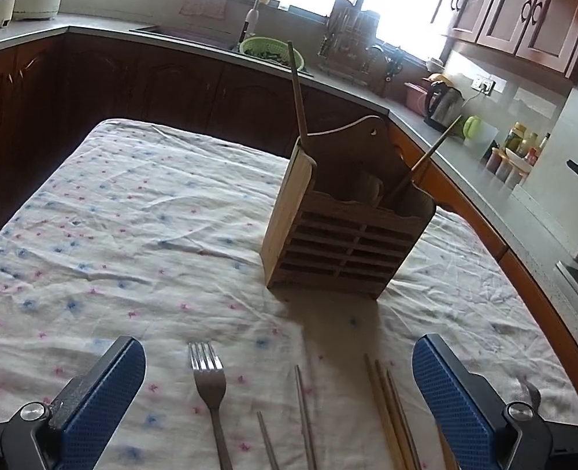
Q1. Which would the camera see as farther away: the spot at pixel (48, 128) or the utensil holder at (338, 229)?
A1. spot at pixel (48, 128)

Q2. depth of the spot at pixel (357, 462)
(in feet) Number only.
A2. 0.8

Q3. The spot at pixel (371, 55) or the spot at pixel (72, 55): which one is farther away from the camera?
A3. spot at pixel (371, 55)

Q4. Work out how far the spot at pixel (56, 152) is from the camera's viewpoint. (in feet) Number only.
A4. 4.6

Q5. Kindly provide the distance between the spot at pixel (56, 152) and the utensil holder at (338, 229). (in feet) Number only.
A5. 5.3

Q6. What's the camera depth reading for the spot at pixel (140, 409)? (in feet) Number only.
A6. 0.7

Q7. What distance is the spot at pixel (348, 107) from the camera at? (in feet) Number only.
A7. 4.6

